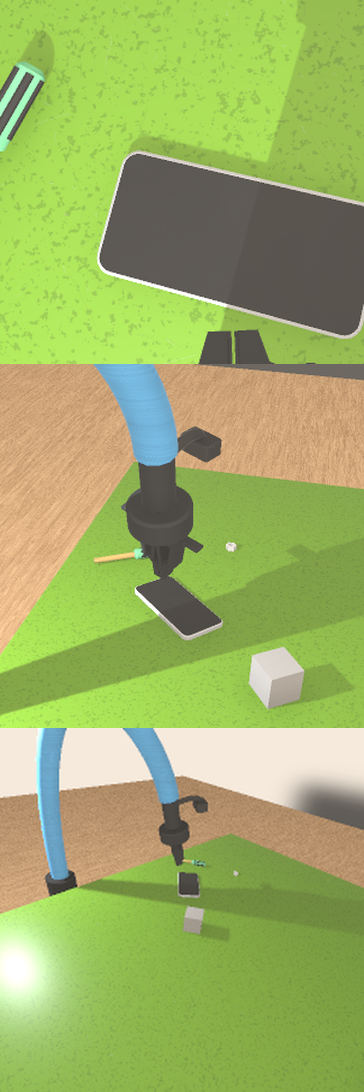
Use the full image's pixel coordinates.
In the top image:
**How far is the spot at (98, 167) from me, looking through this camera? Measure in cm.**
28.0 cm

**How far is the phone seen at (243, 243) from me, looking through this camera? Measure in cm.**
24.8 cm

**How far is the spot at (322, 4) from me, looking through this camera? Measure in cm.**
26.2 cm

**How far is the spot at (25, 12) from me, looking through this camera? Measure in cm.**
30.3 cm

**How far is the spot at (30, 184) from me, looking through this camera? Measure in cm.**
28.8 cm

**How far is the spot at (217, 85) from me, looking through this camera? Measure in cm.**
27.0 cm

